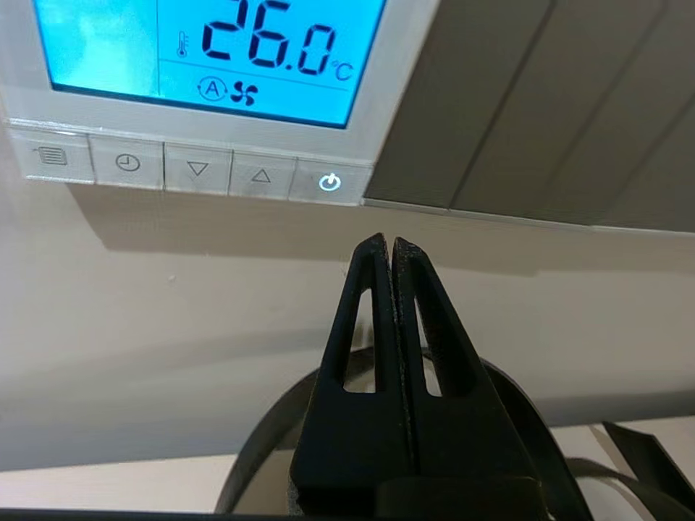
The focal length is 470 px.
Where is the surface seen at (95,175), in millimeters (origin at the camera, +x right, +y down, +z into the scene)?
(-61, -21, 114)

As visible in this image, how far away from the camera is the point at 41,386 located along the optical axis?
0.214m

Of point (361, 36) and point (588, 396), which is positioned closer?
point (361, 36)

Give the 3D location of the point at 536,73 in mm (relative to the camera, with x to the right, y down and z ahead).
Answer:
(47, -47, 117)

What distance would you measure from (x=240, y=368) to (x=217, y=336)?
32 millimetres

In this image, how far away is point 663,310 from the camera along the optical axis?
260 millimetres

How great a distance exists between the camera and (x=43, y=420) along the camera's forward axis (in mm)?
238

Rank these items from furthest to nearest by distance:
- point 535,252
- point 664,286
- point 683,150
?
point 664,286 > point 535,252 > point 683,150

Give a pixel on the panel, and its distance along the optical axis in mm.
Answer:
[386,87], 110 mm

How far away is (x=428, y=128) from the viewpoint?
4.85 inches

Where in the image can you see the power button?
[329, 182]

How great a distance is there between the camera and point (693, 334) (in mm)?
291

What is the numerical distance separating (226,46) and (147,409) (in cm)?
21.2

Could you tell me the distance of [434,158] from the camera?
0.131m

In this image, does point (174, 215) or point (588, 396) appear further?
point (588, 396)

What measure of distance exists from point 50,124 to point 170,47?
0.108 ft

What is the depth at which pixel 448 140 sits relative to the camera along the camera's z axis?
0.127m

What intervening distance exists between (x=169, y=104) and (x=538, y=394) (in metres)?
0.309

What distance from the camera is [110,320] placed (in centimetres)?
18.6
